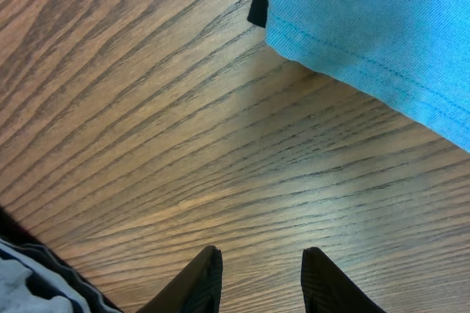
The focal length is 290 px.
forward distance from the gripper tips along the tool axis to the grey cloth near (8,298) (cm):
8
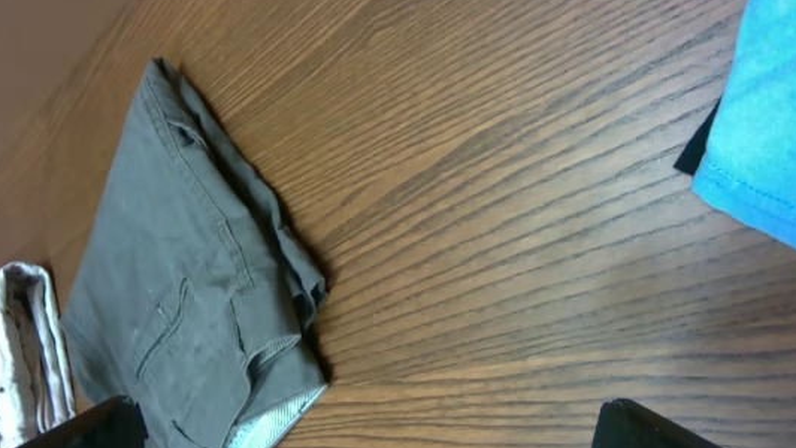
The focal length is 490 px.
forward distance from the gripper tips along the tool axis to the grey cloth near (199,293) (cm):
25
